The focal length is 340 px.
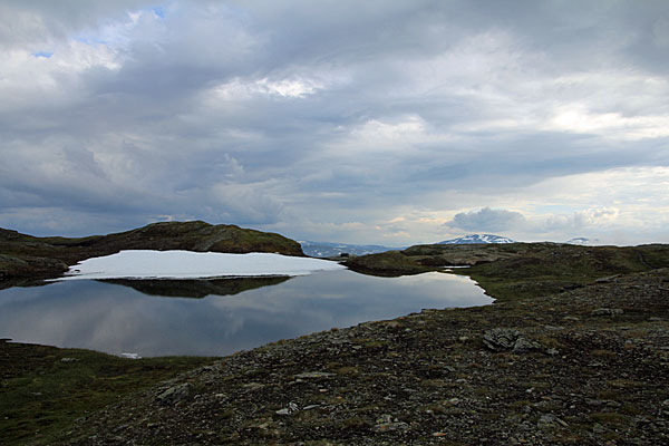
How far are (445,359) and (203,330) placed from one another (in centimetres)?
2657

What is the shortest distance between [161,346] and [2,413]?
1311cm

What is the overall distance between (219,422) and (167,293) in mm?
51986

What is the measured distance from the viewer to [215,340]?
3266 centimetres

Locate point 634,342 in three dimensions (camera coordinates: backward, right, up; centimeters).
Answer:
(-1848, 1629, -650)

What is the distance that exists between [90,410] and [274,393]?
36.9 ft

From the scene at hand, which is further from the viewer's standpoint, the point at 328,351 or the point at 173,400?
the point at 328,351

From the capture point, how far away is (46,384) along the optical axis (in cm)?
2336

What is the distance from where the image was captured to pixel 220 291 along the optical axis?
61750 mm

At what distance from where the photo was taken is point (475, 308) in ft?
114

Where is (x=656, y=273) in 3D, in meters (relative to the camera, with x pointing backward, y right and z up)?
(-41.06, 38.74, -6.11)

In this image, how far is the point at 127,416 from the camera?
1562 centimetres

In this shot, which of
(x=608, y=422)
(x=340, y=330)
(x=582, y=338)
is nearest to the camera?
(x=608, y=422)

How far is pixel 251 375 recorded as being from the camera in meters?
18.7

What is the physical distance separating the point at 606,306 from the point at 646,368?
60.2 ft

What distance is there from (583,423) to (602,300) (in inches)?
1126

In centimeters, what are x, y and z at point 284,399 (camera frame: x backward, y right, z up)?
(-1464, -213, -759)

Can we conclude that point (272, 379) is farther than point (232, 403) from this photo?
Yes

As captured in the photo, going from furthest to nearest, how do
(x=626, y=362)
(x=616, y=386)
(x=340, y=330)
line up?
(x=340, y=330) > (x=626, y=362) > (x=616, y=386)

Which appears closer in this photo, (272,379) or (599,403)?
(599,403)

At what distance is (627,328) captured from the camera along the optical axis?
869 inches

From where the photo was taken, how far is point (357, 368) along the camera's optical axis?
59.3 feet

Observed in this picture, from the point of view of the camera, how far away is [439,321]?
28.1 meters
